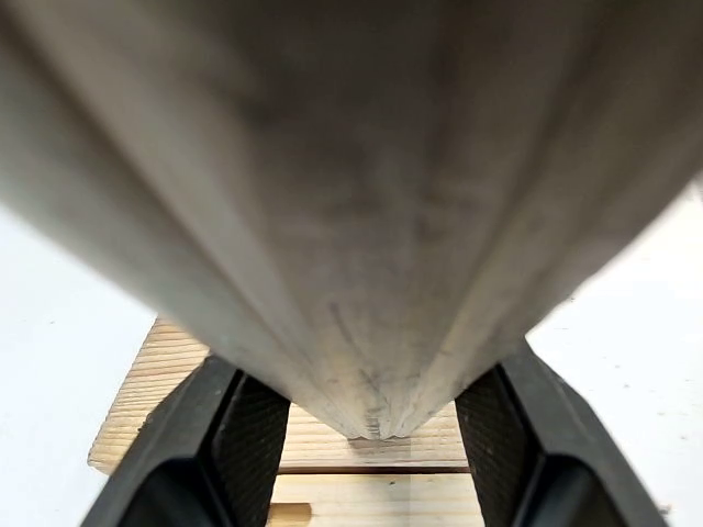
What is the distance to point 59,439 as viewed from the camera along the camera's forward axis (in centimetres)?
23.4

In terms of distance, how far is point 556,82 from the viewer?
31 mm

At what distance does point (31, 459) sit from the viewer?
228 mm

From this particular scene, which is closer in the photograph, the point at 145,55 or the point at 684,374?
the point at 145,55

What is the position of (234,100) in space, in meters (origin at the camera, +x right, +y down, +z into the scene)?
(-0.012, -0.018, 0.033)

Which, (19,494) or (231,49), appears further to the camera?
(19,494)

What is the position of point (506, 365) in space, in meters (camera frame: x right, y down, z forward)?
(0.029, 0.016, 0.065)

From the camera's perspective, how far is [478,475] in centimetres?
7.4

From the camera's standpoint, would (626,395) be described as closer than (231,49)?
No

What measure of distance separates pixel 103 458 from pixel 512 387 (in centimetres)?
20.4

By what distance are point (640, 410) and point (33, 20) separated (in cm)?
26.7

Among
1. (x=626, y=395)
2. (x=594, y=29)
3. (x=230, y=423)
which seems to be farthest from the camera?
(x=626, y=395)

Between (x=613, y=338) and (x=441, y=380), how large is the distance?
0.209 m

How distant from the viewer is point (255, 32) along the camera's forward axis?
1.17 inches

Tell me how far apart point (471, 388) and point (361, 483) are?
101 millimetres

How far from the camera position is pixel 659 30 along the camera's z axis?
0.029m

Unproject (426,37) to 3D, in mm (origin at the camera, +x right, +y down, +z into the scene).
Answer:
(6, -22, 30)

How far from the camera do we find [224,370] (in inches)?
2.60

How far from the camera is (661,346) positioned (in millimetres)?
209

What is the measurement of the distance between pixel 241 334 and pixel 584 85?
58mm

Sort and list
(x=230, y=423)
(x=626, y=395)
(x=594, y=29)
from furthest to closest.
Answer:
(x=626, y=395) → (x=230, y=423) → (x=594, y=29)

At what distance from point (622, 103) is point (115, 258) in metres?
0.063

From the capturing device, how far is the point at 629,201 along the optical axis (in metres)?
0.040
